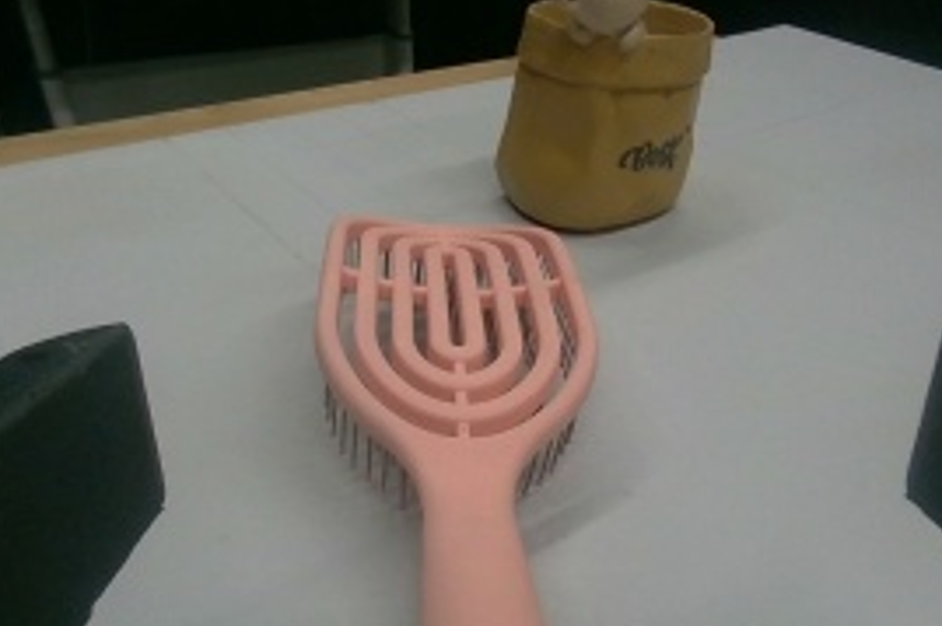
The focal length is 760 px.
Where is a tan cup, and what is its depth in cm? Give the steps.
Position in the image: (604, 110)
Opposite edges: (580, 228), (616, 42)
Size in pixels = √((616 - 580)² + (228 - 42)²) = 189 px
Physical size ≈ 7.1 cm
Depth = focal length · physical size / size in pixels = 760 · 7.1 / 189 = 28.6 cm
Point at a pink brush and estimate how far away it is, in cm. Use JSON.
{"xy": [453, 313], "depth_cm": 21.4}
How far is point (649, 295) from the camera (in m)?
0.285
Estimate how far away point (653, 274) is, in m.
0.298
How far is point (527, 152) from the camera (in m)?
0.310
